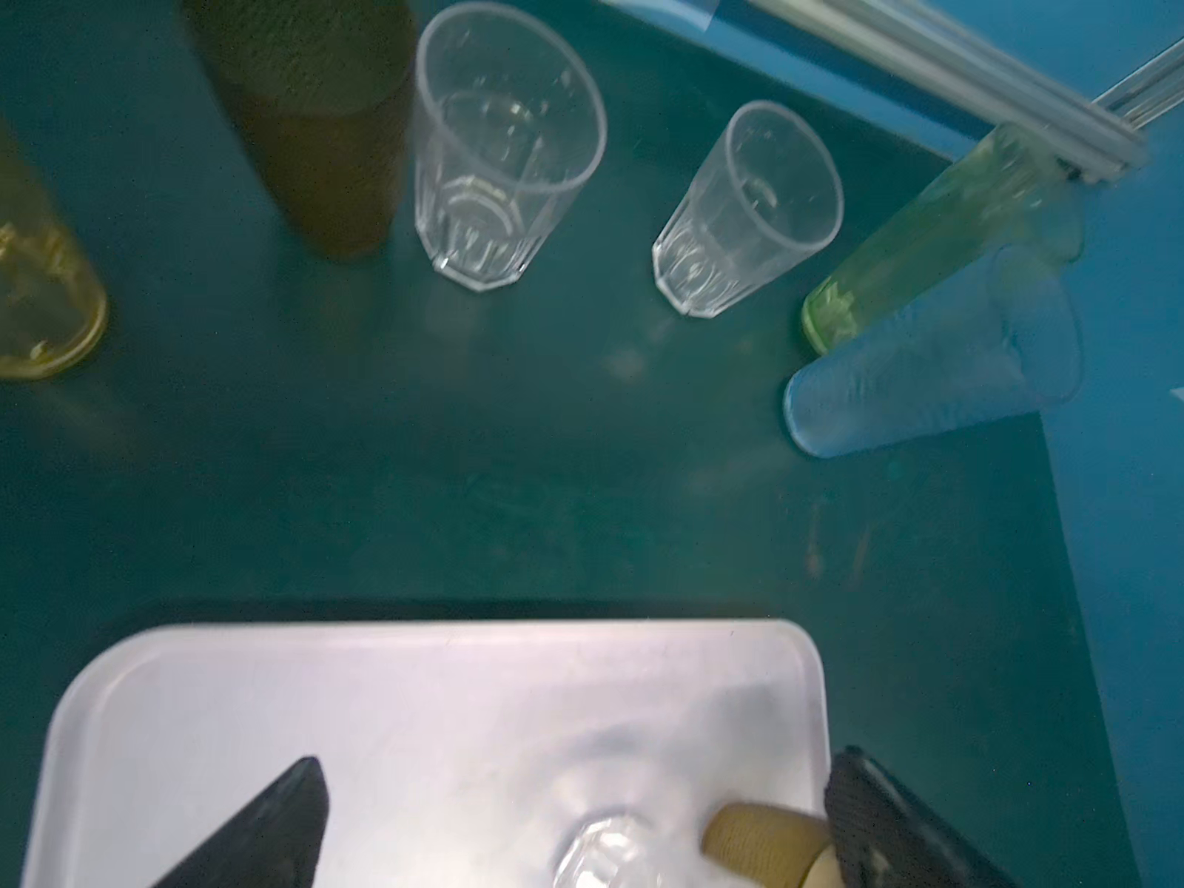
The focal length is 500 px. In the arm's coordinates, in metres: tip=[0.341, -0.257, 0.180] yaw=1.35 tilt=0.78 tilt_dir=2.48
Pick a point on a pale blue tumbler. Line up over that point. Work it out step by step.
Pale blue tumbler: at (978, 356)
Spot straight below the gripper: (437, 675)
Gap right in the image ~ 0.239 m
Gap up in the image ~ 0.144 m
Image right, in the arm's axes = (cos(yaw), sin(yaw)) = (cos(1.35), sin(1.35)) = (0.219, 0.976)
Image up, in the arm's axes = (-sin(yaw), cos(yaw)) = (-0.976, 0.219)
Move = gap right * image right + gap up * image up = 0.239 * (0.219, 0.976) + 0.144 * (-0.976, 0.219) = (-0.088, 0.265) m
New position = tip + move = (0.341, -0.257) + (-0.088, 0.265) = (0.253, 0.008) m
Length of the move = sqrt((-0.088)**2 + 0.265**2) = 0.279 m
Already lined up (within 0.02 m)? 0.279 >= 0.02, so no
